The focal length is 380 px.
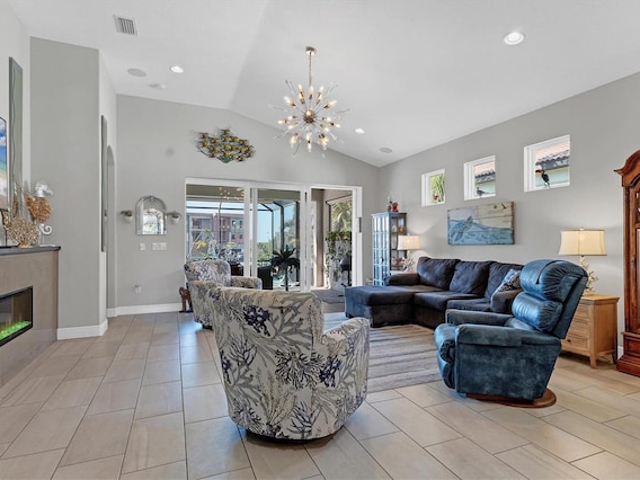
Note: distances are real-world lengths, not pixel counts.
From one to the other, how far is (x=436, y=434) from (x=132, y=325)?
463cm

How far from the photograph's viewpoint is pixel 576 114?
427 centimetres

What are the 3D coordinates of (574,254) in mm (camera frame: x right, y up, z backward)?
(2575, -142, -3801)

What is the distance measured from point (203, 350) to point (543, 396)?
10.7 feet

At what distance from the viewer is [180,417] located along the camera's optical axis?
8.41 feet

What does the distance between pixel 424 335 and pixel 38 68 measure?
5.78m

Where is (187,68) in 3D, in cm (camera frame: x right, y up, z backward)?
(-189, 246, -536)

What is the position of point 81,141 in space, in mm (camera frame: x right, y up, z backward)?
(-3003, 1243, -4726)

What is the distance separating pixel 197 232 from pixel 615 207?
6.10m

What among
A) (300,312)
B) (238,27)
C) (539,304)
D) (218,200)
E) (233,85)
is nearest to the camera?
(300,312)

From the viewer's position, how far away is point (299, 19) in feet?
13.1

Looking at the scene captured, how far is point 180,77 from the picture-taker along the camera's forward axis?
562 centimetres

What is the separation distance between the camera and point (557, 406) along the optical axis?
2.73 m

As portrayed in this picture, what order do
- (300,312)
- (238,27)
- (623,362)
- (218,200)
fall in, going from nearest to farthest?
(300,312)
(623,362)
(238,27)
(218,200)

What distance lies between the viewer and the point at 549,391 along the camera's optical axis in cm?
294

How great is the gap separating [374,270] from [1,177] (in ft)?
19.7

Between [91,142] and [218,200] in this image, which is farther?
[218,200]

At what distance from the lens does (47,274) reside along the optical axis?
4.31 m

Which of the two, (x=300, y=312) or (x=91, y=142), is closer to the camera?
(x=300, y=312)

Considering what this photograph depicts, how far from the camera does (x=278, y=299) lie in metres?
1.96

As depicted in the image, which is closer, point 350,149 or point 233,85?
point 233,85

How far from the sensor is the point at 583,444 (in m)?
2.21

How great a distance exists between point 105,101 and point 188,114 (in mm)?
1591
